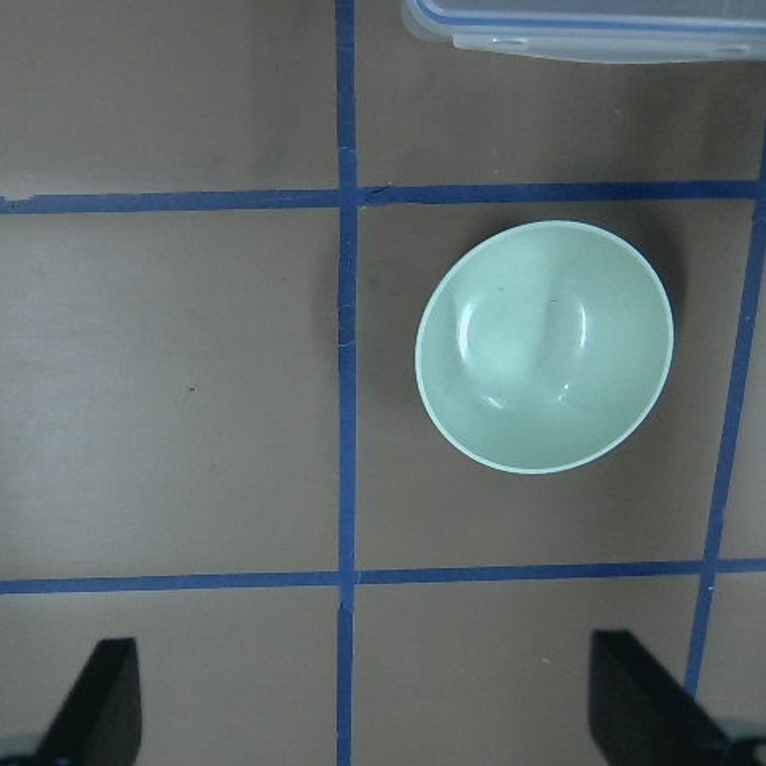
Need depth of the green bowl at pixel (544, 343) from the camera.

The green bowl at pixel (544, 343) sits 43.9 centimetres from the camera.

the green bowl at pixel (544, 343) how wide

The real width of the green bowl at pixel (544, 343) is roughly 13.5 centimetres.

